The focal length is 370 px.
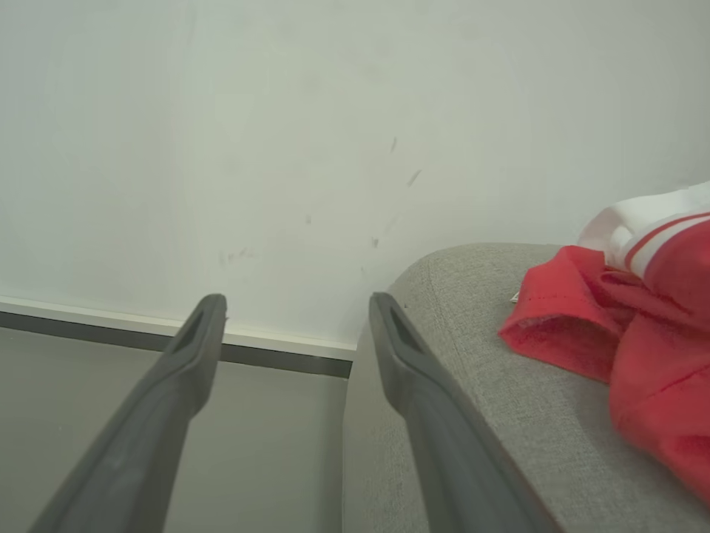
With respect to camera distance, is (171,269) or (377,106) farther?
(171,269)

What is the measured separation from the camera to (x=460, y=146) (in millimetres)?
422

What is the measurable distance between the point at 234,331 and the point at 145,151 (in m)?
0.277

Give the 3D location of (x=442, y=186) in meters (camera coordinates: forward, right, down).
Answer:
(0.443, 0.101, -0.092)

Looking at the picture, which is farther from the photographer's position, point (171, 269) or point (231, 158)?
point (171, 269)

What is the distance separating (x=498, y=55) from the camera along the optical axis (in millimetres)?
383

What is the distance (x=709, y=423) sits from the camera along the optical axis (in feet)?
0.404

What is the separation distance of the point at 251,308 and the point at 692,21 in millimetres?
578

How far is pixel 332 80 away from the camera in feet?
1.283

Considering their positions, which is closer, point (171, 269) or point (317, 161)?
point (317, 161)

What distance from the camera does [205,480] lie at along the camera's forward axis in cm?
40.9

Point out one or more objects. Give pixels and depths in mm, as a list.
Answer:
- sofa seat (472, 348): 215 mm

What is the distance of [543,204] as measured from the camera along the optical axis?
45.2cm

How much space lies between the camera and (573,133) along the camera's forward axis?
1.363 feet

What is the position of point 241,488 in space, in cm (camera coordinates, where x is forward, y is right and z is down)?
(40.8, -13.8, 27.4)

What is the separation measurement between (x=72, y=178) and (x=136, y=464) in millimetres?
529

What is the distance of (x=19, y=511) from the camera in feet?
1.072

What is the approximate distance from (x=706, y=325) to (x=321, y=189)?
0.366 m
